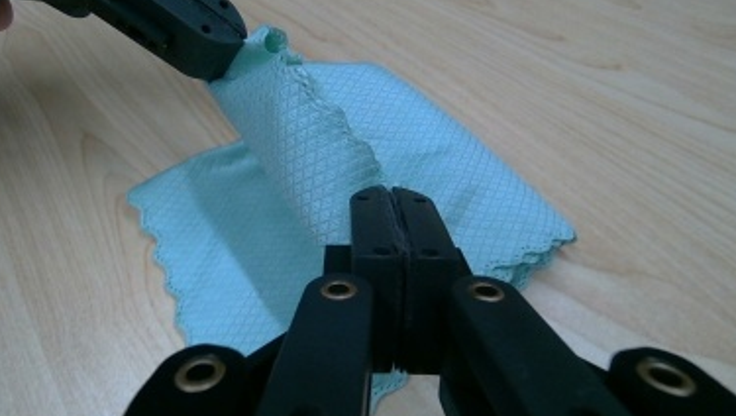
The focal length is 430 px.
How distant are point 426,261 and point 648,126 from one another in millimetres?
171

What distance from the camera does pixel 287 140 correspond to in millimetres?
117

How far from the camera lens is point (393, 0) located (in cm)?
25.7

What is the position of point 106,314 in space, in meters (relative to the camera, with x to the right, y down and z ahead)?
(-0.090, 0.037, 0.144)

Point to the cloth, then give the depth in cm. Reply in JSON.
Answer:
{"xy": [330, 171], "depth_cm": 10.8}

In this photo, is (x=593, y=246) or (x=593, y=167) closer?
(x=593, y=246)

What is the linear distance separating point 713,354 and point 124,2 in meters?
0.210

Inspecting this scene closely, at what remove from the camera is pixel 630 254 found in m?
0.156

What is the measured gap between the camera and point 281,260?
0.154 metres

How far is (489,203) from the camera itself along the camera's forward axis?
0.505ft

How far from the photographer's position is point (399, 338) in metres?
0.079

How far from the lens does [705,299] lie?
146 mm

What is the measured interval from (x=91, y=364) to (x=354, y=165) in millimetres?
109

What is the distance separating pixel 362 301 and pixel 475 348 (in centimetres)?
1.8

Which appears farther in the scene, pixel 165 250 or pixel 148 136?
pixel 148 136

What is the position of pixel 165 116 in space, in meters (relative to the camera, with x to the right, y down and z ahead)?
(-0.097, -0.044, 0.201)

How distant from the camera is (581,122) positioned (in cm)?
19.5
